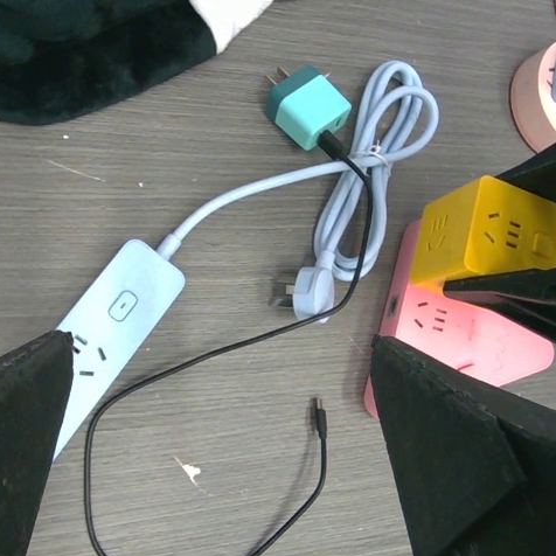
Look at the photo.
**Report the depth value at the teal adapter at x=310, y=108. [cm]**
approx. 34 cm

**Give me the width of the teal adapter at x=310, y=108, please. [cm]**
approx. 5 cm

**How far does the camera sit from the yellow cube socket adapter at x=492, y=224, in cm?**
approx. 28 cm

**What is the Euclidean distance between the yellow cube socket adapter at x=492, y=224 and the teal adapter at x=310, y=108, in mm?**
approx. 138 mm

